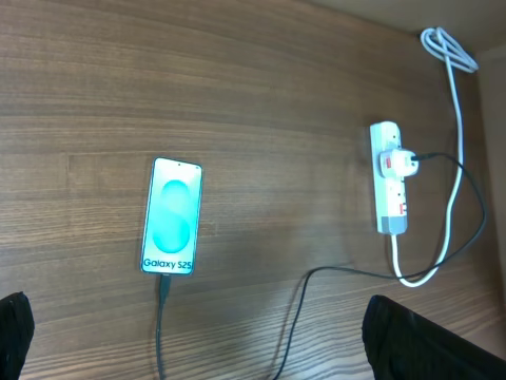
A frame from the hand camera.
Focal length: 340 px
I need the distance from the fingertips to the phone. [cm] Format: JSON
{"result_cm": 35.3}
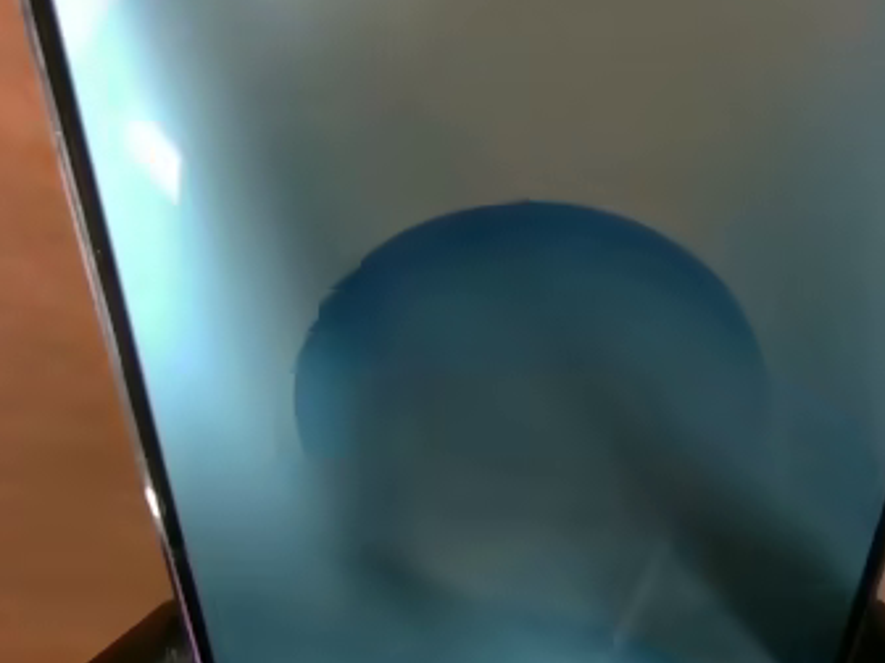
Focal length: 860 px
I need the distance from the fingertips to the phone. [cm] Format: JSON
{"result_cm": 5.9}
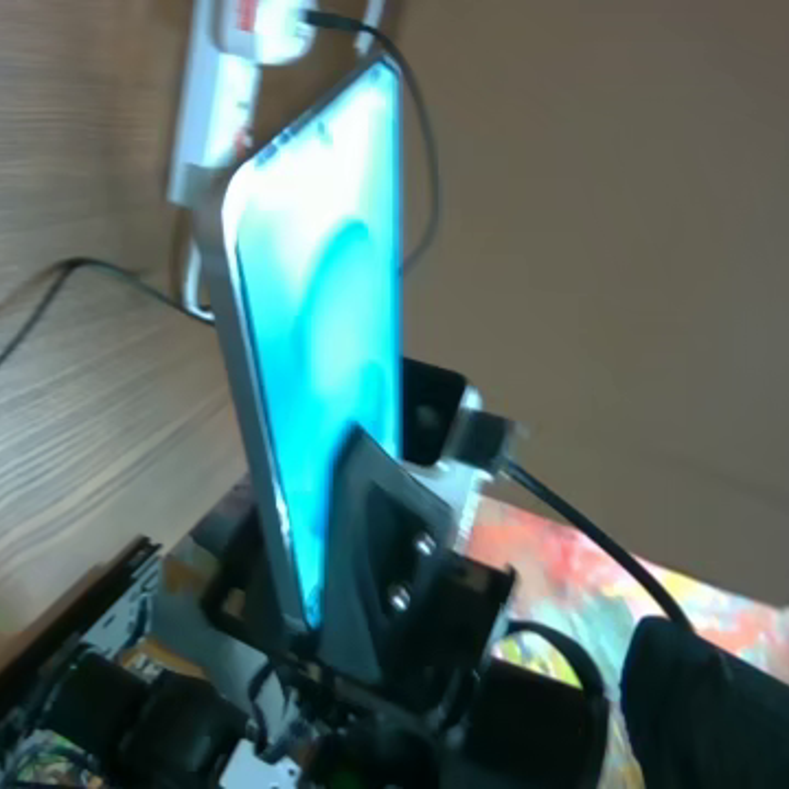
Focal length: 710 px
I need the distance from the fingertips to the phone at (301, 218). [cm] Format: JSON
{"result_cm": 8.0}
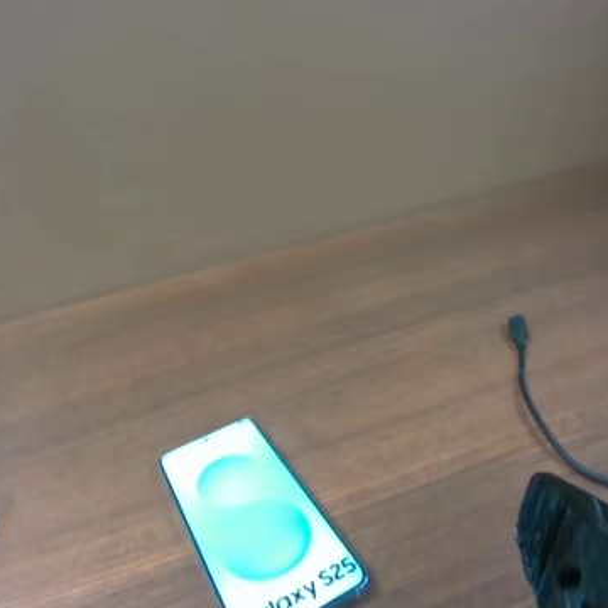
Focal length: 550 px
I need the distance from the fingertips to the phone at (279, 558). [cm] Format: JSON
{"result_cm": 20.7}
